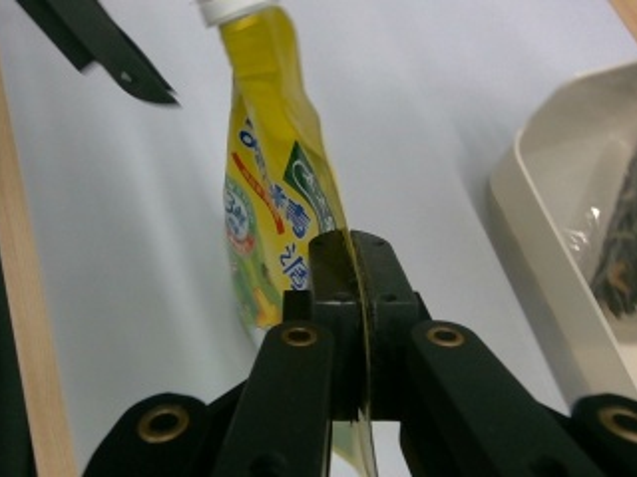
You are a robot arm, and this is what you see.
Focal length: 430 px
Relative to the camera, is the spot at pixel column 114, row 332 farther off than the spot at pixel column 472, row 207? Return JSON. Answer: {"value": false}
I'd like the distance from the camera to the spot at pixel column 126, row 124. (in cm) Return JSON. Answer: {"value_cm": 29.8}
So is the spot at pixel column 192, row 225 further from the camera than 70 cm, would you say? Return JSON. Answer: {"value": false}
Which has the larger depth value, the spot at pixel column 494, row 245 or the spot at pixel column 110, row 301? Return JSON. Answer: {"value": "spot at pixel column 494, row 245"}
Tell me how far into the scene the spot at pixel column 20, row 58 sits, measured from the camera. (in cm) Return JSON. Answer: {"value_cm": 30.5}
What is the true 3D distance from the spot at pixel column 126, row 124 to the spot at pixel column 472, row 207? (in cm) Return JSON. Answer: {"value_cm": 25.0}
